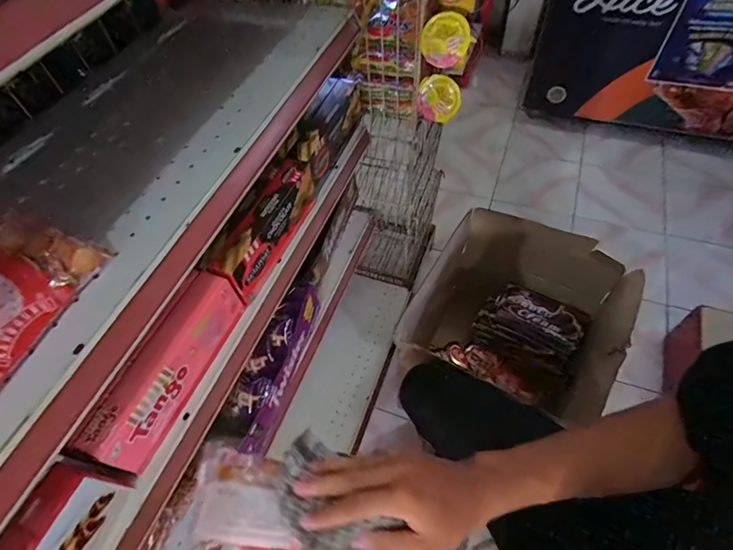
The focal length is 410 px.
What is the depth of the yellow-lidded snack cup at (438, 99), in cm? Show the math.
Edge pixels: (439, 74), (439, 123)
True span ~ 8.6 cm
Apparent span = 123 - 74 = 49 px
Distance = focal length * true span / apparent span = 410 * 8.6 / 49 = 72.0 cm
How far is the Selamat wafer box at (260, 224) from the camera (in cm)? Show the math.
Edge pixels: (309, 163), (219, 275)
True span ~ 20.4 cm
Apparent span = sqrt((309 - 219)**2 + (275 - 163)**2) = 144 px
Distance = focal length * true span / apparent span = 410 * 20.4 / 144 = 58.1 cm
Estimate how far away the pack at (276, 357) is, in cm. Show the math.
Edge pixels: (316, 290), (240, 447)
True span ~ 30.3 cm
Apparent span = sqrt((316 - 240)**2 + (447 - 290)**2) = 174 px
Distance = focal length * true span / apparent span = 410 * 30.3 / 174 = 71.4 cm
